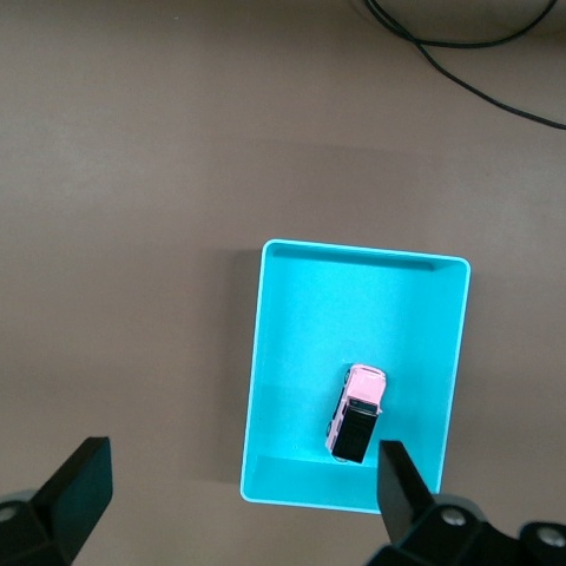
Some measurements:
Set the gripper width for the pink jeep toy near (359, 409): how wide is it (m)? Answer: It's about 0.051m across.
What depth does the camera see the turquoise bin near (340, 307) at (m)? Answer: It's 0.628m away.
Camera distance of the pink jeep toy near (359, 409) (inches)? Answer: 23.1in from the camera.
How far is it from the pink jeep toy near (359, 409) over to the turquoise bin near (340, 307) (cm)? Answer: About 13.8cm, straight-line.
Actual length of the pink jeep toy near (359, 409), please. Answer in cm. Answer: It's 12.5cm long.
